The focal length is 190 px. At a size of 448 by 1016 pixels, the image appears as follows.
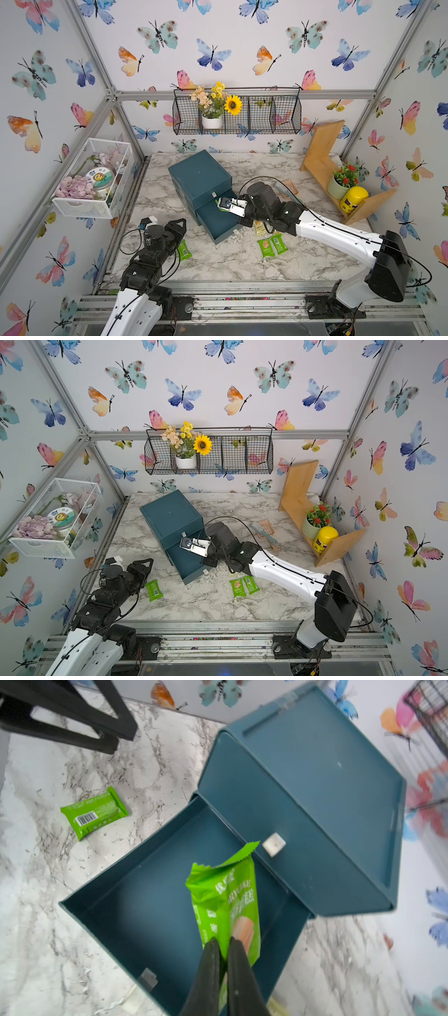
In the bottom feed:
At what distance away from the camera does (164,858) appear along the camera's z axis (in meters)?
0.234

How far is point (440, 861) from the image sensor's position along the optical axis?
0.391m

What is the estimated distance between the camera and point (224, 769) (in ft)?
0.526

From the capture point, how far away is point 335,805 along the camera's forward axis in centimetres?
16.8

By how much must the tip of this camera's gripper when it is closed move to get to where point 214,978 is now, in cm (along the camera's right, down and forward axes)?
(-0.1, -0.4, -2.4)

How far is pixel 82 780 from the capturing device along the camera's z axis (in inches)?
12.01

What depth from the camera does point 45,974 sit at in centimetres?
21.0

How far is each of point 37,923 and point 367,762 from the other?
1.428 feet

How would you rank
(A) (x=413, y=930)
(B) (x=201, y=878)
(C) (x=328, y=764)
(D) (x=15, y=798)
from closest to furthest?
1. (B) (x=201, y=878)
2. (C) (x=328, y=764)
3. (D) (x=15, y=798)
4. (A) (x=413, y=930)

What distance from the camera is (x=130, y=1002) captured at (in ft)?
0.501

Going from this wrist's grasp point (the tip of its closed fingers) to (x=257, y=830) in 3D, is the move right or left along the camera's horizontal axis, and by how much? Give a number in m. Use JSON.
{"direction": "right", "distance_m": 0.035}

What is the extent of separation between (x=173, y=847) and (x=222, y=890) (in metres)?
0.171

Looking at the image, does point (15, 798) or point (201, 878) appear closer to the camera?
point (201, 878)

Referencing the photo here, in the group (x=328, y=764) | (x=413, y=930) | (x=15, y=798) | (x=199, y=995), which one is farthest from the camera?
(x=413, y=930)

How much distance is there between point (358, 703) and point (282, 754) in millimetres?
520

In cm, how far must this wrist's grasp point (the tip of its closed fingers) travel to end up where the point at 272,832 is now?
11.1

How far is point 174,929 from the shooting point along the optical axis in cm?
21.1

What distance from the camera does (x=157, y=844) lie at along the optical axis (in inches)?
8.89

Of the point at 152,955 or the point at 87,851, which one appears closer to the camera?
the point at 152,955

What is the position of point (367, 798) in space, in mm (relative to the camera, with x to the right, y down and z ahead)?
(146, -47, 196)

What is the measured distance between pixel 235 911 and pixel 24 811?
33.8 cm

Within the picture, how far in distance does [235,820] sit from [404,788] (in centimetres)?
22.5

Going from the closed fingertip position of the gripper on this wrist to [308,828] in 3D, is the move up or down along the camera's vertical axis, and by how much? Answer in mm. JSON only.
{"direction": "up", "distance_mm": 64}

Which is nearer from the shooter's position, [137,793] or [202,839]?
[202,839]

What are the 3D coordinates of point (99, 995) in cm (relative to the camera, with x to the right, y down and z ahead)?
(-15.1, 16.6, 22.3)

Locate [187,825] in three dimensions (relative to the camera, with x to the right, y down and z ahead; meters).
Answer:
(-0.051, -0.029, 0.258)

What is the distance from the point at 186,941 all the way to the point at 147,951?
4.1 cm
